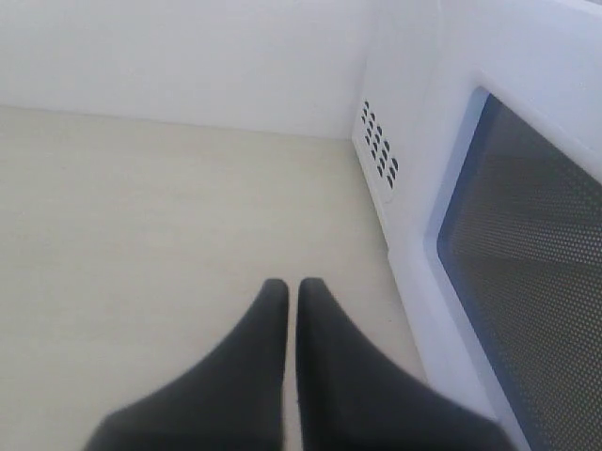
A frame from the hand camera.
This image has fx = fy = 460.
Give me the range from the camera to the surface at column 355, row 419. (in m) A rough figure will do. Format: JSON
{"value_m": 0.06}

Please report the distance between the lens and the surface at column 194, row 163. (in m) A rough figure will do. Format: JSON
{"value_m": 0.57}

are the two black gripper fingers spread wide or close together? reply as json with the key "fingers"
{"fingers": "close together"}

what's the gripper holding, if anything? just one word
nothing

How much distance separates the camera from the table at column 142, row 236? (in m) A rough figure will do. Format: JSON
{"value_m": 0.43}

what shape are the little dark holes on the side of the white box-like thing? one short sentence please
they're small and round, or slightly oval from this angle.

